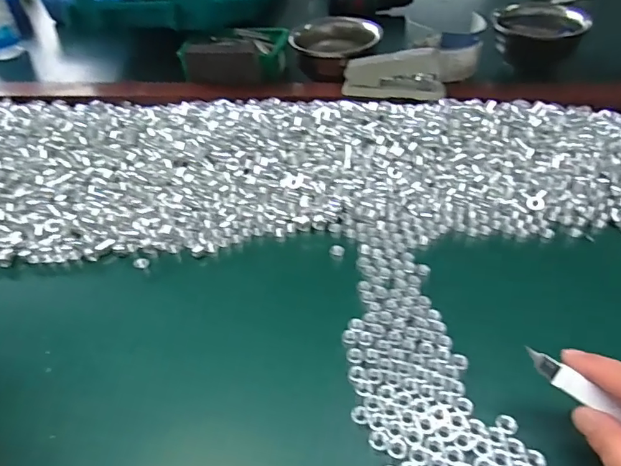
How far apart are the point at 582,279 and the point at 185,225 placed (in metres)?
0.366

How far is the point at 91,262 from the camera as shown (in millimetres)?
466

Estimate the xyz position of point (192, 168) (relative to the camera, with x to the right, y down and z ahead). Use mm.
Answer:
(-125, -69, 517)

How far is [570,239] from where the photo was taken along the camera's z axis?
17.57 inches

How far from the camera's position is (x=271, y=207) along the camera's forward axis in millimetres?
483

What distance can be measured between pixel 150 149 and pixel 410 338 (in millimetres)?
343

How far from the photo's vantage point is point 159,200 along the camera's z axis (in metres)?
0.497

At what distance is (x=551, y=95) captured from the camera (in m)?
0.701

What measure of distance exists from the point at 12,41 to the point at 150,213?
2.032 feet

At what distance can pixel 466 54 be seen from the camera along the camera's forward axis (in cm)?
61.2

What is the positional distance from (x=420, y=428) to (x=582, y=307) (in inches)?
7.50

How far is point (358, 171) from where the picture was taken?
49.3 centimetres

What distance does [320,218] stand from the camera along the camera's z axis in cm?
46.8

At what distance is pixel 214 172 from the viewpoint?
0.512 meters

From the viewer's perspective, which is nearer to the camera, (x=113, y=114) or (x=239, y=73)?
(x=113, y=114)

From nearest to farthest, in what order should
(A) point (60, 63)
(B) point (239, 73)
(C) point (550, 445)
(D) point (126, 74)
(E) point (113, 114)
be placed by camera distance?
(C) point (550, 445) < (E) point (113, 114) < (B) point (239, 73) < (D) point (126, 74) < (A) point (60, 63)

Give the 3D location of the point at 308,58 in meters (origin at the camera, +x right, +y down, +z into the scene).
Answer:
(-0.002, -0.240, 0.665)

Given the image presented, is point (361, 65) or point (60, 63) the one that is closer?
point (361, 65)

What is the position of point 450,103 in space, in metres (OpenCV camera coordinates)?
(0.150, -0.138, 0.516)

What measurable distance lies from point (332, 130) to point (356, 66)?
14.7 centimetres

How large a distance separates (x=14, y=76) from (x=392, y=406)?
936 millimetres

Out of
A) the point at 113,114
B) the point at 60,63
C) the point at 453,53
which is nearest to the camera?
the point at 113,114

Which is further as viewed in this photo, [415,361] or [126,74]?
[126,74]
